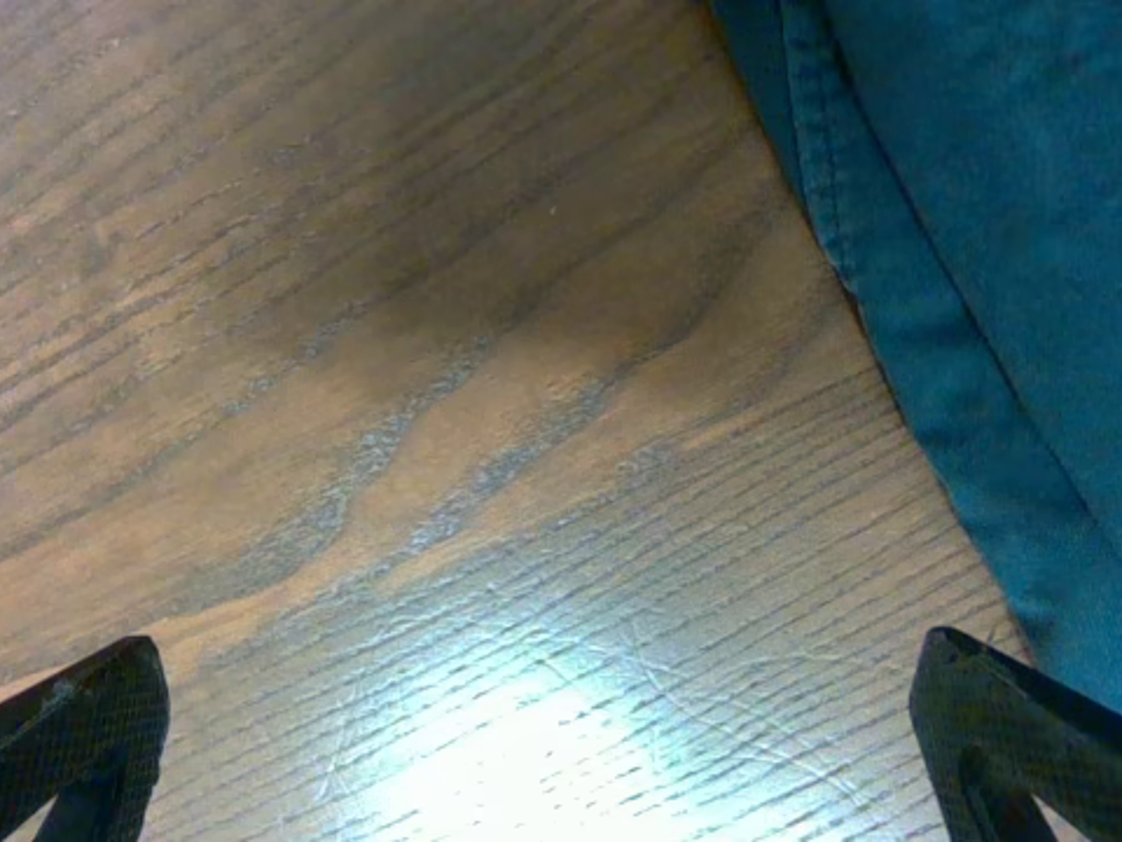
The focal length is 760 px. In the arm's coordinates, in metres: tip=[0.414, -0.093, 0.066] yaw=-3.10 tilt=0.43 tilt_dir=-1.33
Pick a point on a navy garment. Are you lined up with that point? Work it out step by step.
Navy garment: pixel (1032, 143)
Where the gripper would land: (564, 570)
Error right in the image ≈ 0.096 m
Error up in the image ≈ 0.091 m
Image right, in the arm's axes = (cos(yaw), sin(yaw)) = (cos(-3.10), sin(-3.10)) = (-0.999, -0.042)
Image up, in the arm's axes = (-sin(yaw), cos(yaw)) = (0.042, -0.999)
Move = error right · image right + error up · image up = 0.096 · (-0.999, -0.042) + 0.091 · (0.042, -0.999) = (-0.092, -0.095) m
Goal = tip + move = (0.414, -0.093) + (-0.092, -0.095) = (0.322, -0.188) m
Distance to move = √((-0.092)² + (-0.095)²) = 0.132 m
Lined up (within 0.02 m)? 0.132 ≥ 0.02, so no
